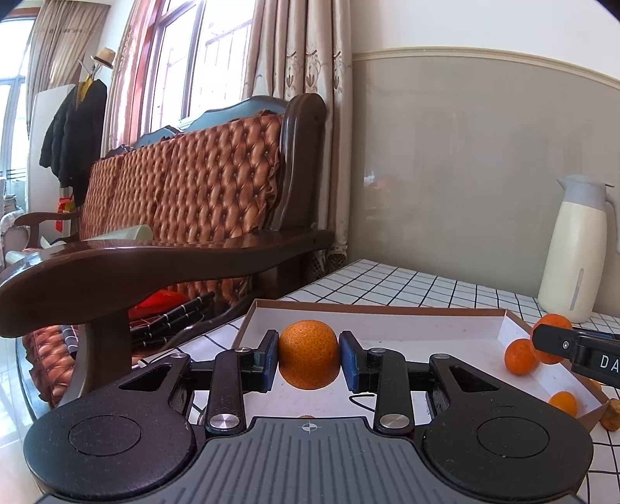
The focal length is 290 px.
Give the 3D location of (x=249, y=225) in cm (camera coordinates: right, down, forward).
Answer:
(-12.8, -9.0, 60.6)

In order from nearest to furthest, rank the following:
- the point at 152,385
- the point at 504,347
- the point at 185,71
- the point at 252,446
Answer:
1. the point at 252,446
2. the point at 152,385
3. the point at 504,347
4. the point at 185,71

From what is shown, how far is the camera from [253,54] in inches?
26.79

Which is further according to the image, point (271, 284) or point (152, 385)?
point (271, 284)

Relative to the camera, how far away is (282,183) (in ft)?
1.992

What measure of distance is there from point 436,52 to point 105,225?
1.390 meters

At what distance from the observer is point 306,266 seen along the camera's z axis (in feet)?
2.247

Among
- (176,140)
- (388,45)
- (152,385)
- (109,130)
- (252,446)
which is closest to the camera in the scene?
(252,446)

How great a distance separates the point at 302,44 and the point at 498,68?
51.0cm

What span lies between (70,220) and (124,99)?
3.082 ft

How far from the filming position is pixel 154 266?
307 mm

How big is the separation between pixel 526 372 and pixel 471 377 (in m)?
0.259

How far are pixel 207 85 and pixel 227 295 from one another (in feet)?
3.639

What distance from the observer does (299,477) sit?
0.145 ft

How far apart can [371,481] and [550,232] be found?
26.54 inches

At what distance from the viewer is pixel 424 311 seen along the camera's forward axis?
322mm

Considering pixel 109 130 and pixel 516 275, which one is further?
pixel 109 130

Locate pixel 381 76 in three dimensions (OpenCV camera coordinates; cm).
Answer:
(18.0, -48.3, 60.0)

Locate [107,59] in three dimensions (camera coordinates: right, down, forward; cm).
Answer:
(-146.3, -151.3, 128.3)

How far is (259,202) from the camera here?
60.6cm

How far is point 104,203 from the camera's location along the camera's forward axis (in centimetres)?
113.5

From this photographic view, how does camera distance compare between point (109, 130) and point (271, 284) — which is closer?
point (271, 284)

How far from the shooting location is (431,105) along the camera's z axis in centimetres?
55.7
